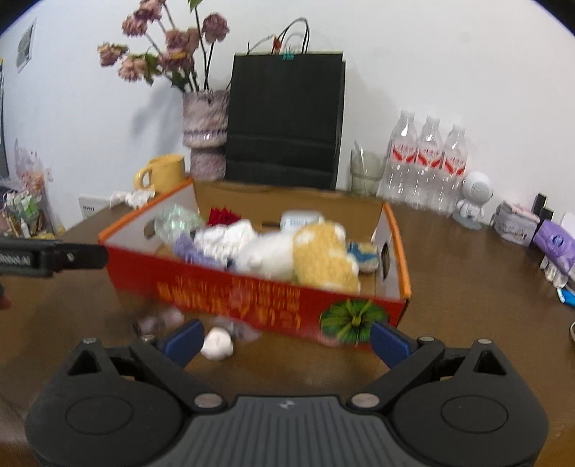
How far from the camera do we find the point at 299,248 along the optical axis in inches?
10.43

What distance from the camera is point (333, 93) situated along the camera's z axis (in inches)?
17.72

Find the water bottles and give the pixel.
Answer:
[428,158]

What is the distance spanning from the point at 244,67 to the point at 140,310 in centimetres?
53.0

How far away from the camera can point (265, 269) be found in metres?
0.269

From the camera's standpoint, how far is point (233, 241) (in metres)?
0.313

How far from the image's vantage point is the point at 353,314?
8.42 inches

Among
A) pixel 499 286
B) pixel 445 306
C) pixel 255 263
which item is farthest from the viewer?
pixel 499 286

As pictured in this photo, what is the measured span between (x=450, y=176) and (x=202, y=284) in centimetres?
56.4

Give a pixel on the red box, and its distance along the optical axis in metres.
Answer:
(252, 298), 0.230 metres

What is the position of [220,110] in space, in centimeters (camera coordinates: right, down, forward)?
(-16.4, -35.6, 56.0)

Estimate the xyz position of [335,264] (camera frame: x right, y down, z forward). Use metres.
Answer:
(0.041, 0.005, 0.233)

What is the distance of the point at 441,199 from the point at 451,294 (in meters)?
0.339

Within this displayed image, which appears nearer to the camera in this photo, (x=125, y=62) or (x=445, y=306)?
(x=445, y=306)

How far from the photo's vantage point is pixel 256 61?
46.5cm

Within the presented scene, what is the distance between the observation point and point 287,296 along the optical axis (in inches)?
8.61

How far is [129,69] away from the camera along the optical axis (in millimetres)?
404

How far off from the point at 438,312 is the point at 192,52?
653 mm

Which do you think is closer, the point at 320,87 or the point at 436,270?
the point at 436,270
